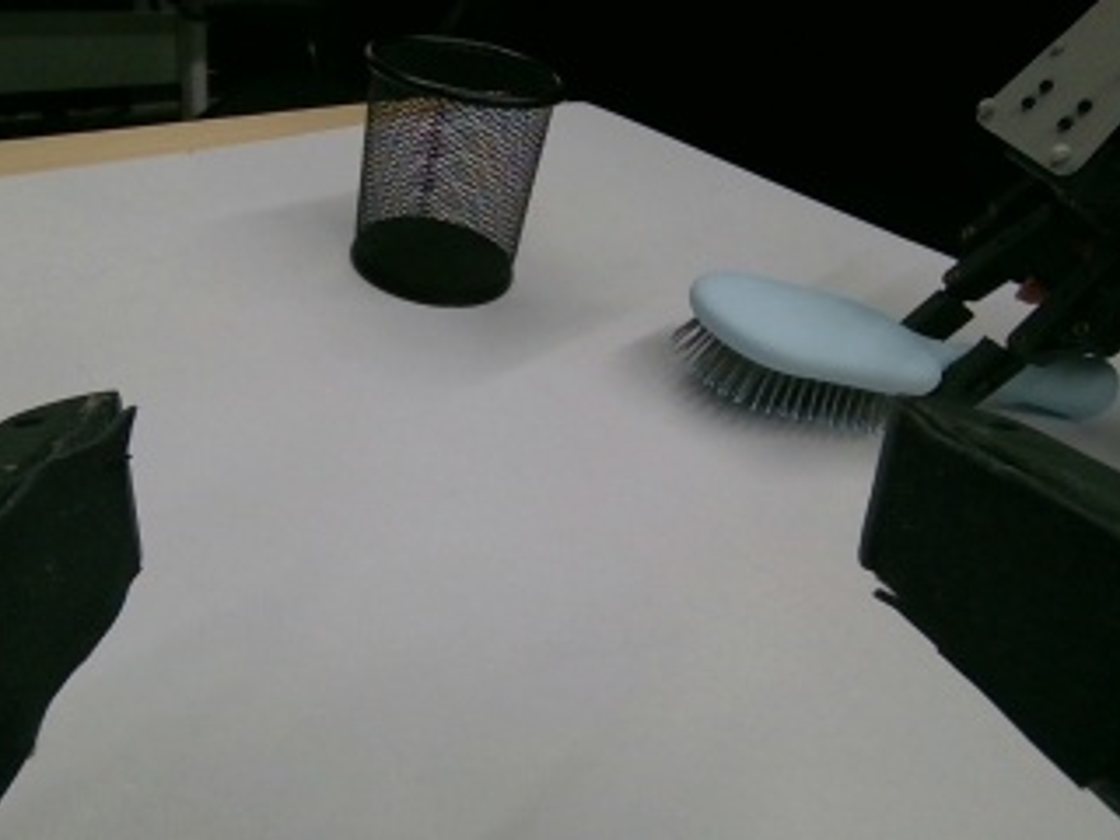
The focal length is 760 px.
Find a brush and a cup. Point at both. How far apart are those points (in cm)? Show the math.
Brush: at (799, 355), depth ≈ 30.2 cm
Cup: at (463, 96), depth ≈ 29.8 cm
Gap across the image ≈ 16.8 cm
Depth gap = 30.2 − 29.8 = 0.4 cm
Total distance = √(gap across the image² + depth gap²) = √(16.8² + 0.4²) = 16.8 cm
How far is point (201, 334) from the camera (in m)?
0.311
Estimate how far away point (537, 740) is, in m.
0.198
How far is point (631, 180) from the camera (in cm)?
54.8
